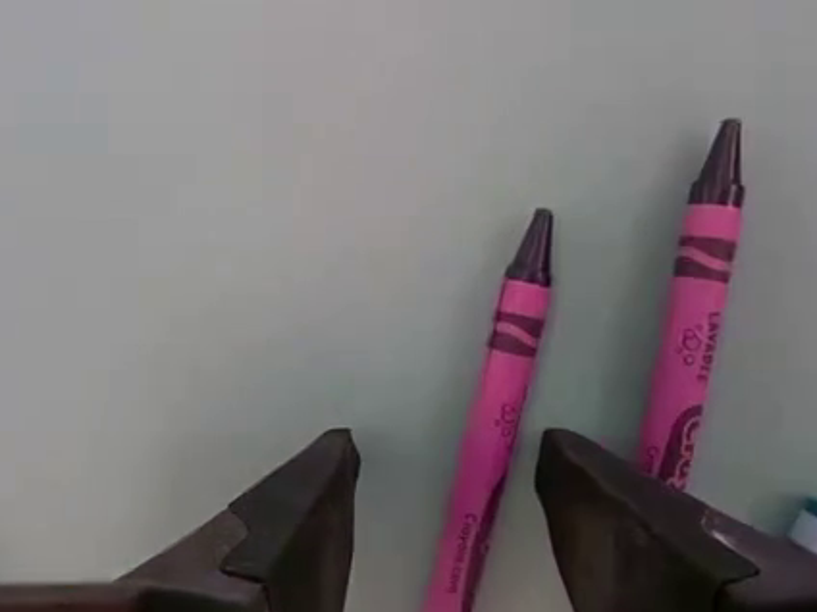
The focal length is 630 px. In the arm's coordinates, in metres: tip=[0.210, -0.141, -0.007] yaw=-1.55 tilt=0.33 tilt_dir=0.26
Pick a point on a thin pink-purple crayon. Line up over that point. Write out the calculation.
Thin pink-purple crayon: pixel (486, 433)
Spot straight below the gripper: (449, 463)
Error right in the image ≈ 0.006 m
Error up in the image ≈ 0.007 m
Image right, in the arm's axes = (cos(yaw), sin(yaw)) = (cos(-1.55), sin(-1.55)) = (0.021, -1.000)
Image up, in the arm's axes = (-sin(yaw), cos(yaw)) = (1.000, 0.021)
Move = error right * image right + error up * image up = 0.006 * (0.021, -1.000) + 0.007 * (1.000, 0.021) = (0.007, -0.006) m
Goal = tip + move = (0.210, -0.141) + (0.007, -0.006) = (0.217, -0.147) m
Distance to move = sqrt(0.007^2 + (-0.006)^2) = 0.009 m
Lined up already (within 0.02 m)? 0.009 < 0.02, so yes
